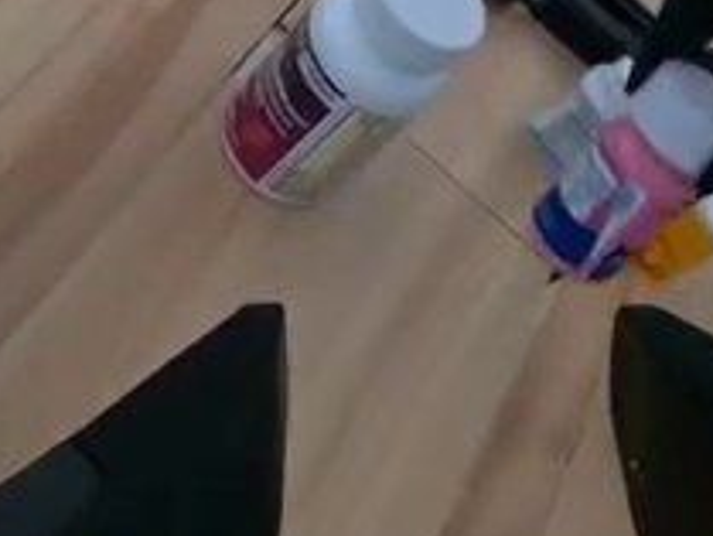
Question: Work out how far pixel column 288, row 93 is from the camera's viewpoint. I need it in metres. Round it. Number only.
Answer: 0.47

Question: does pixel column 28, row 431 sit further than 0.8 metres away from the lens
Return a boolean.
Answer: false

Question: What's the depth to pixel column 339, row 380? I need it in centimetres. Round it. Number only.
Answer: 50

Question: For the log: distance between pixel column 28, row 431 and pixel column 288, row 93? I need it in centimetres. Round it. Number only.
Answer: 17

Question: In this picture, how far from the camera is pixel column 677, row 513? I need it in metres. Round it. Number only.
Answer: 0.09

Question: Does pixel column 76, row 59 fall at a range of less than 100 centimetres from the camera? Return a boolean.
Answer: true

